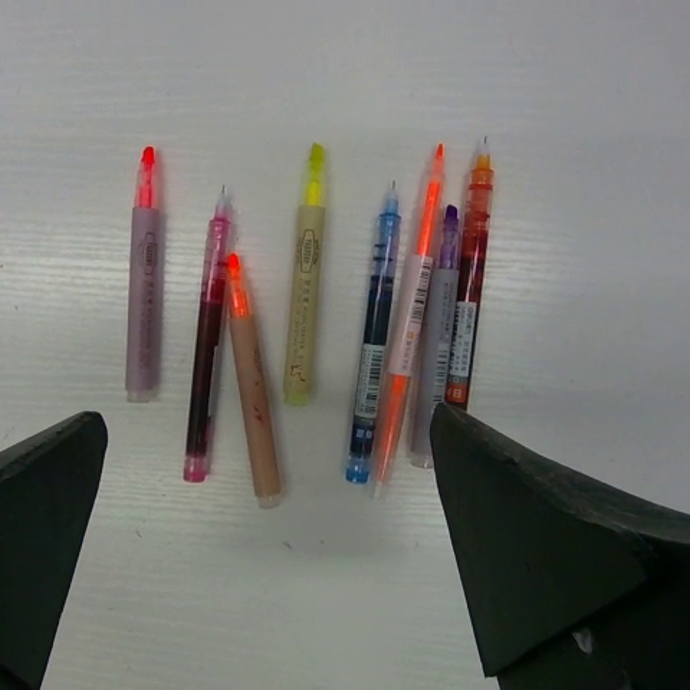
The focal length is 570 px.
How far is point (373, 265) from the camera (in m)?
0.230
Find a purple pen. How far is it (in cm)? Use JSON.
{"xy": [144, 312], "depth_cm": 23.4}
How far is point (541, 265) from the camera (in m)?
0.227
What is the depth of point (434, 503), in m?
0.238
